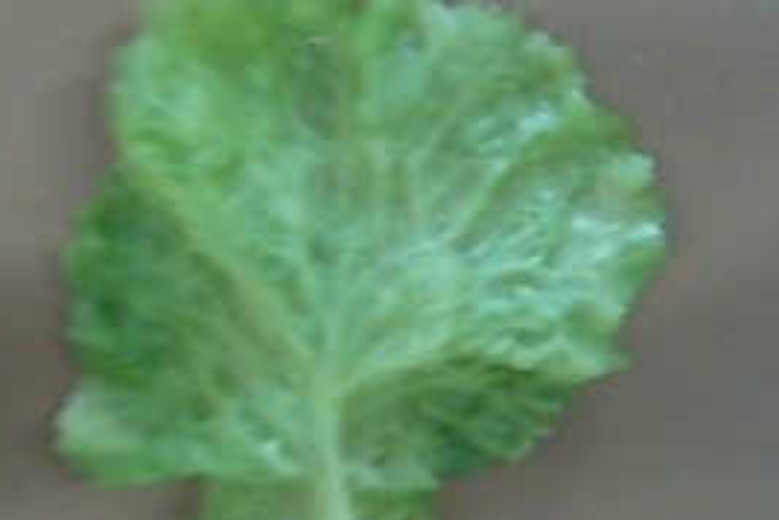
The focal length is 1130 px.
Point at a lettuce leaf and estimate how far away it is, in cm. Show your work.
Position in the image: (369, 241)
Edges: (71, 297), (520, 454)
Apparent size = √((520 - 71)² + (454 - 297)²) = 476 px
Actual size ≈ 9.9 cm
Depth = focal length · actual size / apparent size = 1130 · 9.9 / 476 = 23.5 cm
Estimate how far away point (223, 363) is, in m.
0.219
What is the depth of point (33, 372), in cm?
23.5
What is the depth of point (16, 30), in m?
0.219
